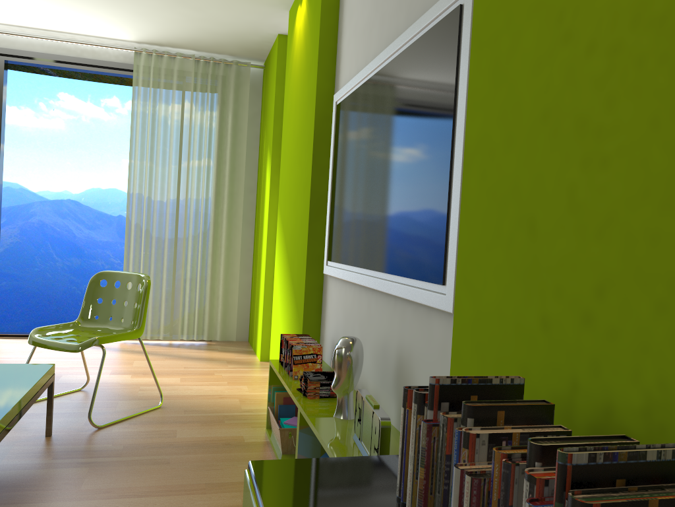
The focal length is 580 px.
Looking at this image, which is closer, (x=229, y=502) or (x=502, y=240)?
(x=502, y=240)

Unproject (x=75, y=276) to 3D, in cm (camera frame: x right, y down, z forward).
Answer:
(-490, 44, 1092)

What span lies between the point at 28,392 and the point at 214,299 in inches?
121

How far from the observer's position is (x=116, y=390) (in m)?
3.66

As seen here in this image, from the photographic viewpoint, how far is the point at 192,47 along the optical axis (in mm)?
5145

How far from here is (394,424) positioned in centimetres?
206

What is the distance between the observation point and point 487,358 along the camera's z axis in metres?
1.27

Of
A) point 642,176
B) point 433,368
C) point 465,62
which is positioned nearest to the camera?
point 642,176

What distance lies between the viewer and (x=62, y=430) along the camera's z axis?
2905 mm

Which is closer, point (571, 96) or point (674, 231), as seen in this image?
point (674, 231)

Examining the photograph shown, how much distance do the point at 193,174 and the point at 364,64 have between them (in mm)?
3017

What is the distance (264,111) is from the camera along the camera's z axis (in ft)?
17.3

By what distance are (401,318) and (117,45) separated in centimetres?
436

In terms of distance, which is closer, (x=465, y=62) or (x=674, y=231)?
(x=674, y=231)

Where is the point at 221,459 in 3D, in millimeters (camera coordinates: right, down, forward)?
(-525, 932, 2653)

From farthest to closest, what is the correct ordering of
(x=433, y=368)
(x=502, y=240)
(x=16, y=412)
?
(x=16, y=412) > (x=433, y=368) > (x=502, y=240)

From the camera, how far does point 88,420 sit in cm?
307

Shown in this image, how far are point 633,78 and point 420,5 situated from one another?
129 cm

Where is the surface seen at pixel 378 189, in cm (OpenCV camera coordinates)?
(16, -25, 227)

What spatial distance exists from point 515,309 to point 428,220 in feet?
2.14

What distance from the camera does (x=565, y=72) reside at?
3.46ft

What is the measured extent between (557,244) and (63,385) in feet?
11.5

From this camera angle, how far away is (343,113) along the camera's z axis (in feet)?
9.30
